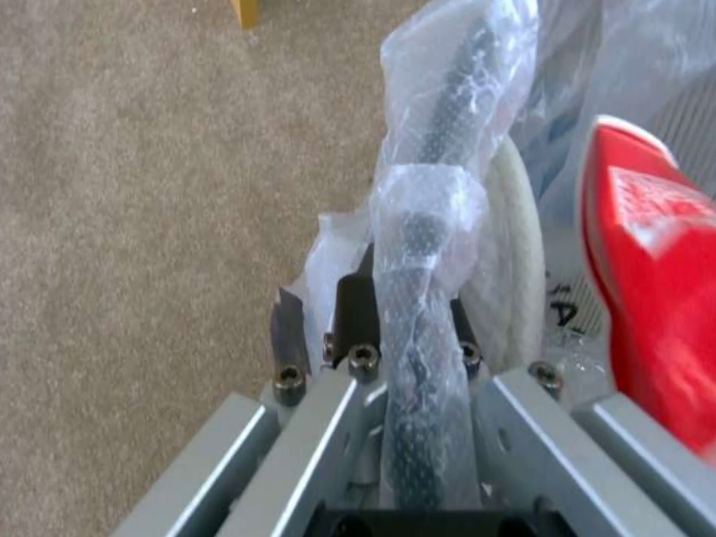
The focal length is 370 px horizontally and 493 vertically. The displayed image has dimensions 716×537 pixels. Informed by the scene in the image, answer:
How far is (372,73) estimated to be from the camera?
1.740 feet

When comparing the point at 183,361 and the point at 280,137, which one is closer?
the point at 183,361

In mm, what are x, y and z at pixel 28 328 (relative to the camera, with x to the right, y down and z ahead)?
(-319, 43, 350)

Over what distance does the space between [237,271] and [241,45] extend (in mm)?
258

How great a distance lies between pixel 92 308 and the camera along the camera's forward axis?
365 mm

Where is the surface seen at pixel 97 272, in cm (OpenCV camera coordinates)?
(-27.1, 0.3, 37.7)

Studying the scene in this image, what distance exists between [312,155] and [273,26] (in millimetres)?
178

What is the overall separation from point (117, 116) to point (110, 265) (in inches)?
5.93

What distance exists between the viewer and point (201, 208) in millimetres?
419

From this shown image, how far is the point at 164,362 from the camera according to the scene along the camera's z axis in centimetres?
36.0

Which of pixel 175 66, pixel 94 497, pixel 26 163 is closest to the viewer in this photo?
pixel 94 497

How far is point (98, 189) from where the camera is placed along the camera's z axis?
406 millimetres

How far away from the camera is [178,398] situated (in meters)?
0.352

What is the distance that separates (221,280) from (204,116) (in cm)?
17.2

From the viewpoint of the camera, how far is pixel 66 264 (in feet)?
1.229

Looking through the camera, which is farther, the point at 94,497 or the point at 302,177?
the point at 302,177

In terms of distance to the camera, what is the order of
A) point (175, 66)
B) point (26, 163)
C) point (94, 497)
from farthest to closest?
point (175, 66) → point (26, 163) → point (94, 497)

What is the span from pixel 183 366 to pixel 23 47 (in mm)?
379

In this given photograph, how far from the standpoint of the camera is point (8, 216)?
1.248ft

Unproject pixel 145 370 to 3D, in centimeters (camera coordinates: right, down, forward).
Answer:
(-20.7, 7.4, 35.5)

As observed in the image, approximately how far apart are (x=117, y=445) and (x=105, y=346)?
7.4 centimetres

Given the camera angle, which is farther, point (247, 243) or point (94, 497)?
point (247, 243)

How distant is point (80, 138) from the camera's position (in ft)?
1.387
